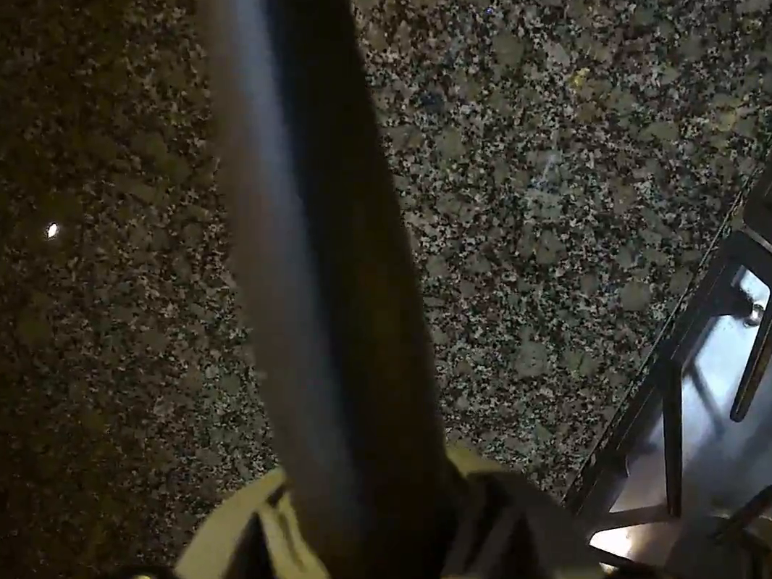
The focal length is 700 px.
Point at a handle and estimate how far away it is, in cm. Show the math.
Position in the image: (319, 230)
Edges: (229, 211), (389, 176)
Apparent size = sqrt((389 - 229)**2 + (211 - 176)**2) = 164 px
Physical size ~ 1.9 cm
Distance = focal length * physical size / apparent size = 700 * 1.9 / 164 = 8.1 cm
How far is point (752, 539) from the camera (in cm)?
30.7
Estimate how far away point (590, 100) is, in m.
0.443
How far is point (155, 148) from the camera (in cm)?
45.6
